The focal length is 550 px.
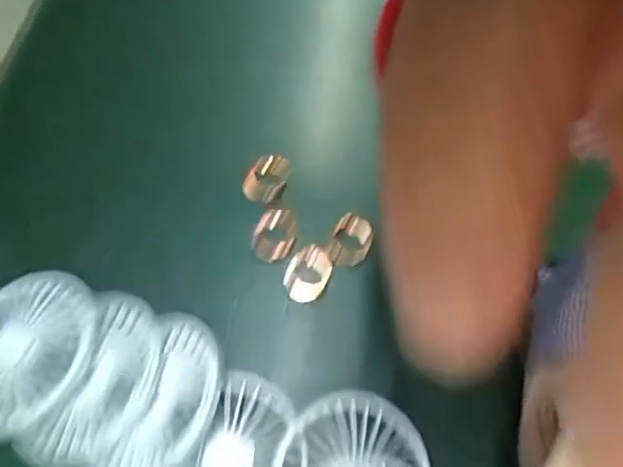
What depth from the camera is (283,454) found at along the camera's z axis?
28.7 centimetres

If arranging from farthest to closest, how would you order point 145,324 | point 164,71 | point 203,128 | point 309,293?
1. point 203,128
2. point 164,71
3. point 309,293
4. point 145,324

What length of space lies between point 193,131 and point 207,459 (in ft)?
2.50

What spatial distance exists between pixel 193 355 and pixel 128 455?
59mm

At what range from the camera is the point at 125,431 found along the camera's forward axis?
11.36 inches

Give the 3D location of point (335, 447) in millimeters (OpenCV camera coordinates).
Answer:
(13, 113, 291)

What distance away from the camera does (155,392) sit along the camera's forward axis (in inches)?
11.70

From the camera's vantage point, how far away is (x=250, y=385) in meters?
0.32

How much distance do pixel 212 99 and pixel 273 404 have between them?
2.309 feet

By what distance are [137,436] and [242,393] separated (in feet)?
0.20

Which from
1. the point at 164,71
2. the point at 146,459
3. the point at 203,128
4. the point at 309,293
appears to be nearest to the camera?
the point at 146,459

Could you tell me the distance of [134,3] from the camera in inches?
29.53

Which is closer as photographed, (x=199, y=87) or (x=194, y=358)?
(x=194, y=358)

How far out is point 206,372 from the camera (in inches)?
11.67

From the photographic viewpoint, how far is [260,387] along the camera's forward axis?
1.044ft

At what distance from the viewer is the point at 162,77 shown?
875 mm

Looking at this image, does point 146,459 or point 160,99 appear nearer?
point 146,459

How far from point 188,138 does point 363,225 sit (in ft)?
2.28

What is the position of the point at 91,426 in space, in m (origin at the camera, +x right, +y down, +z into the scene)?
(-0.115, 0.101, 0.289)

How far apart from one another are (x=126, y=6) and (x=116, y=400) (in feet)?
2.06

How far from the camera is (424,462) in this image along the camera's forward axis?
0.999 ft

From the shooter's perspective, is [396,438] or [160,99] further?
[160,99]

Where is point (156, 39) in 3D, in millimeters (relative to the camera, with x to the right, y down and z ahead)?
(-226, -283, 805)
